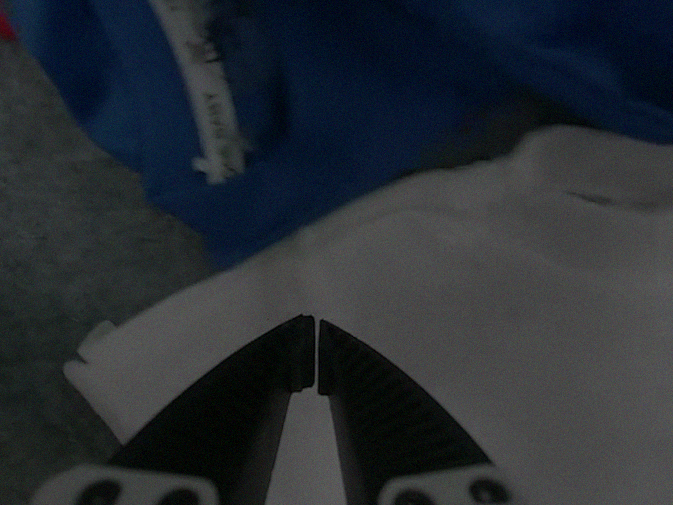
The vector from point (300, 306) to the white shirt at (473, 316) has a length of 5.9 centimeters.
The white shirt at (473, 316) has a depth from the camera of 16.1 centimeters.
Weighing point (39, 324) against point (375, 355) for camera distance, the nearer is point (375, 355).
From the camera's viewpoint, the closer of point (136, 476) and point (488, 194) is point (136, 476).
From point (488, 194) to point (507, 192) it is 0.6 centimeters.
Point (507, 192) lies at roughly 14.6 centimeters from the camera.
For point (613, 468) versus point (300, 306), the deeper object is point (613, 468).
